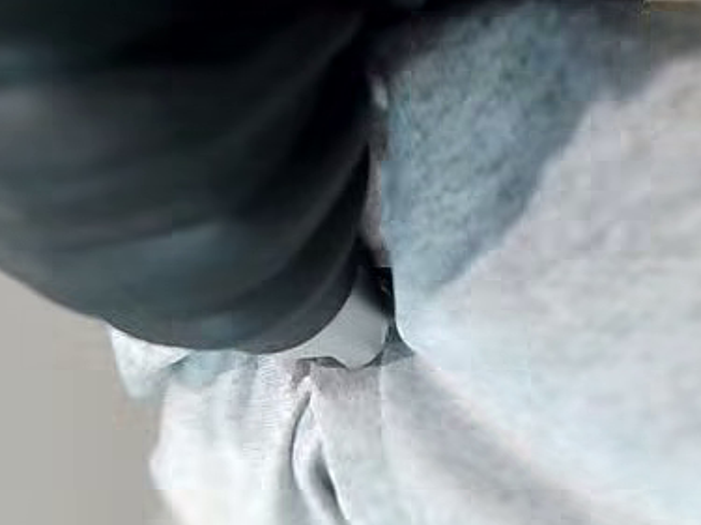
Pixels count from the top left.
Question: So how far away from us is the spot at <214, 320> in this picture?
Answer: About 85 mm

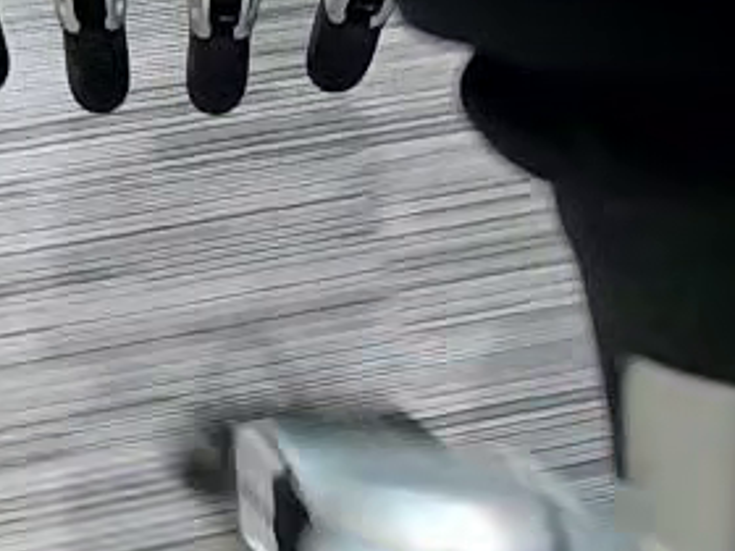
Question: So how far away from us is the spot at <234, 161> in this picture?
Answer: About 621 mm

